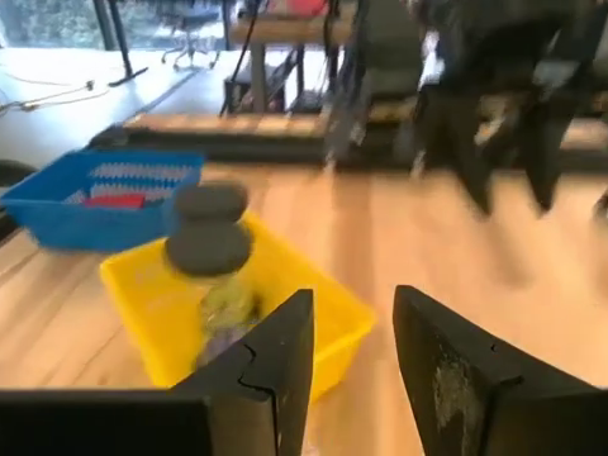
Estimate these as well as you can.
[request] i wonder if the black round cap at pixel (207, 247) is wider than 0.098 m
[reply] no
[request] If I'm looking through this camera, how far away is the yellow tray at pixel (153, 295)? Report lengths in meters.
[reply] It's 0.291 m away.
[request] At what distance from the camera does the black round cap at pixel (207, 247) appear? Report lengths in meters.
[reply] 0.210 m or so.
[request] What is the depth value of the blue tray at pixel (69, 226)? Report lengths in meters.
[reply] Estimated at 0.359 m.
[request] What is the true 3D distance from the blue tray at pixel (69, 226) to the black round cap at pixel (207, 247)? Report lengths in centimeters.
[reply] Best guess: 22.2 cm.
